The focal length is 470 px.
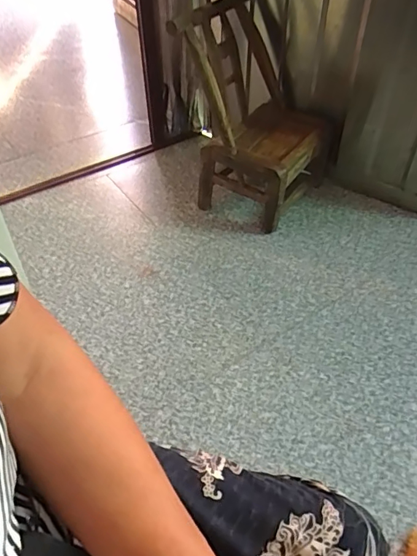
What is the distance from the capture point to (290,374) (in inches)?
39.22

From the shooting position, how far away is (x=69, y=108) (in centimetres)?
175.9

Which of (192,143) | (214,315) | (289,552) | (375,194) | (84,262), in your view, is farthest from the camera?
(192,143)

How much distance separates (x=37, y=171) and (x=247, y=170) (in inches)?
27.39

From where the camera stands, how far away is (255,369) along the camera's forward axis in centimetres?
100.3

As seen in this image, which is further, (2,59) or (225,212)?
(2,59)

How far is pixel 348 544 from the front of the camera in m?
0.39

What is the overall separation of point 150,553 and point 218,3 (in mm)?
1172

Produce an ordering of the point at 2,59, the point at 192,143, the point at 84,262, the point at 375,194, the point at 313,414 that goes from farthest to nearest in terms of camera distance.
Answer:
the point at 2,59, the point at 192,143, the point at 375,194, the point at 84,262, the point at 313,414

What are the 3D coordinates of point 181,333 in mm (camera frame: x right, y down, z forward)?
(-60, 123, 1059)

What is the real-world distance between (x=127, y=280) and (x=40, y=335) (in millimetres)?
869

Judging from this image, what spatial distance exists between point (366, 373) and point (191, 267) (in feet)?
1.59

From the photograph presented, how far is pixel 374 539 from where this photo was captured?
0.40 meters

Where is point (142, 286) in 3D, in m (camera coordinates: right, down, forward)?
(-0.161, 0.021, 1.154)

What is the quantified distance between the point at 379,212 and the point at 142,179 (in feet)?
2.37

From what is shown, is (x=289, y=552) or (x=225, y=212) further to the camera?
(x=225, y=212)

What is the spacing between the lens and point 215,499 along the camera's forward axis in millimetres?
410

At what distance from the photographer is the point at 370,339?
1.06 m

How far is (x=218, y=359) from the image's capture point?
40.06 inches

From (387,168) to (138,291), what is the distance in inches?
30.45

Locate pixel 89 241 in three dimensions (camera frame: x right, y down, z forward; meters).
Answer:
(-0.316, -0.098, 1.261)

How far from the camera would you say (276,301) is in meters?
1.13

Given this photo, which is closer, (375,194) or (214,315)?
(214,315)
